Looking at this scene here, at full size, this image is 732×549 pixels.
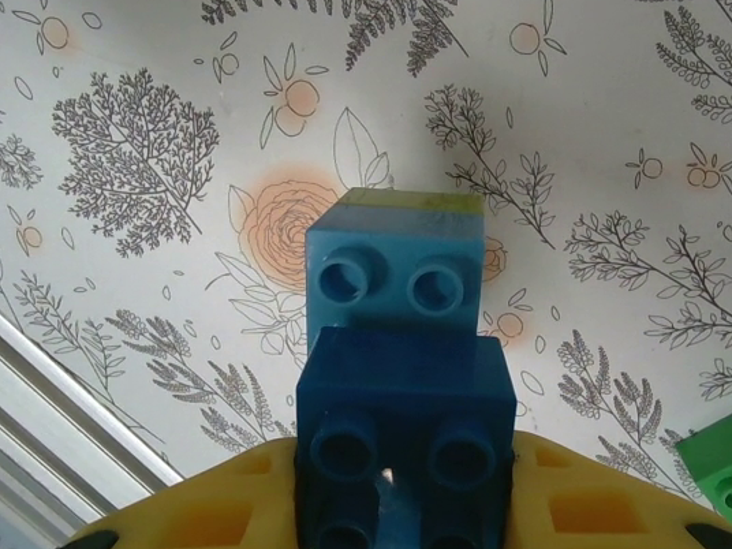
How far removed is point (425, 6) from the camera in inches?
5.76

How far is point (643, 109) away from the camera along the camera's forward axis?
0.474 ft

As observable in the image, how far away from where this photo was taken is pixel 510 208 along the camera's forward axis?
16.1 centimetres

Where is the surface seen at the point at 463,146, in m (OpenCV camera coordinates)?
(0.029, -0.038, 0.158)

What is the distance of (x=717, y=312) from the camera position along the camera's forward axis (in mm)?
160

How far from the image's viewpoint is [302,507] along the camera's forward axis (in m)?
0.082

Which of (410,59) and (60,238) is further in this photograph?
(60,238)

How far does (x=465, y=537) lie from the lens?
0.247ft

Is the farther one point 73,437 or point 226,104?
point 73,437

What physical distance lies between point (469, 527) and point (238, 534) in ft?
0.107

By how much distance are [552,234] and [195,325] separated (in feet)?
0.421

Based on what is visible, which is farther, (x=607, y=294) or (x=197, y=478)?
(x=607, y=294)

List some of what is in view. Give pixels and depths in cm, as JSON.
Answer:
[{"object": "dark blue brick", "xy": [402, 448], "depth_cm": 7.7}]

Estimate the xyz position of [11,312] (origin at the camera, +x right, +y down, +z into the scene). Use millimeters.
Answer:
(-137, 14, 211)

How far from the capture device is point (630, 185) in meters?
0.152

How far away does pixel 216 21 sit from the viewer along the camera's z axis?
15.9 centimetres

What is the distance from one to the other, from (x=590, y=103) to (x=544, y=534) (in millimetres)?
123

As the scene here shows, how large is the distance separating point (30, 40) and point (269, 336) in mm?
123
